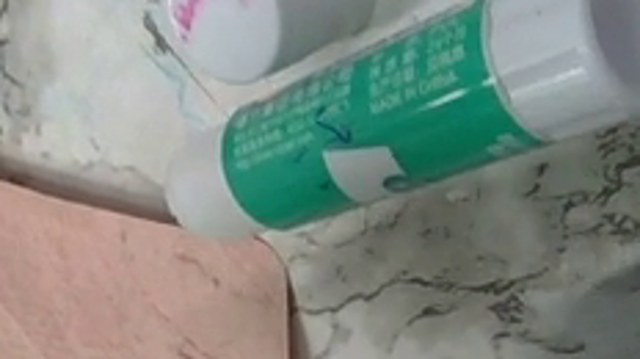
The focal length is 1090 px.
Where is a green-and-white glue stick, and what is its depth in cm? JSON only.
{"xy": [572, 51], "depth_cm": 11.0}
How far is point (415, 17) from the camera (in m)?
0.144
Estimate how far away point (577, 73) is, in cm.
11.1
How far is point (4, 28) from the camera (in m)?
0.207
